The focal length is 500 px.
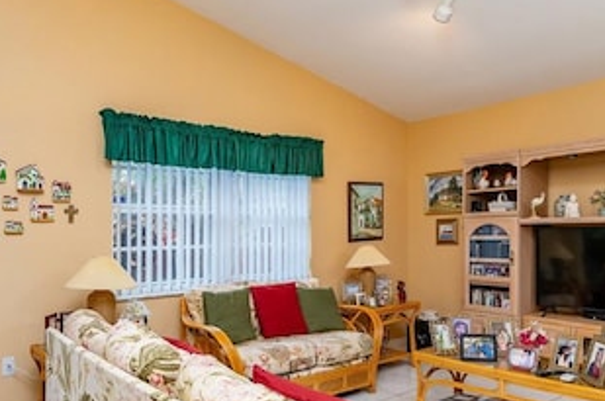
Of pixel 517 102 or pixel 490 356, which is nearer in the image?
pixel 490 356

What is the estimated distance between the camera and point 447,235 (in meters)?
5.27

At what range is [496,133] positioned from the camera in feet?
16.2

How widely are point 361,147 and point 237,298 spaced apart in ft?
7.27

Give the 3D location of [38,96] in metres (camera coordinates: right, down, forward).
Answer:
(-1.76, -0.68, 3.37)

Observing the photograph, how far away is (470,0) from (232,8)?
1782 millimetres

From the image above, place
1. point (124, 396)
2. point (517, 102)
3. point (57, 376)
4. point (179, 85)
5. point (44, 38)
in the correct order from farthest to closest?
1. point (517, 102)
2. point (179, 85)
3. point (44, 38)
4. point (57, 376)
5. point (124, 396)

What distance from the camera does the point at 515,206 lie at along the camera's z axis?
174 inches

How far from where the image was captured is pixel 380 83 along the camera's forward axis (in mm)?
4923

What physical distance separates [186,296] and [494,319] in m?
2.69

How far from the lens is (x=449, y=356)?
10.4 ft

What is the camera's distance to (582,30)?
362 centimetres

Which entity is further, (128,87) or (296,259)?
(296,259)

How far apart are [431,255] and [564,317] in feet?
5.15

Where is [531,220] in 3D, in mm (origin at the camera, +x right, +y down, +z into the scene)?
(1966, 184, 4335)

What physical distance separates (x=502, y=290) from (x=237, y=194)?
101 inches

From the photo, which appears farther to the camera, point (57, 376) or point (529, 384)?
point (529, 384)

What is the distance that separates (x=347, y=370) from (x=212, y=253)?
1.46 m

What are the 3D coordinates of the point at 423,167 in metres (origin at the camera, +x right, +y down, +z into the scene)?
(1.33, -0.34, 5.57)

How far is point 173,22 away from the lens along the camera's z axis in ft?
13.3

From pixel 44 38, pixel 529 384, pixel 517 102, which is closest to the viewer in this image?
pixel 529 384

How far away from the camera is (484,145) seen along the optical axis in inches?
197

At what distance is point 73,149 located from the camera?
3.49 metres
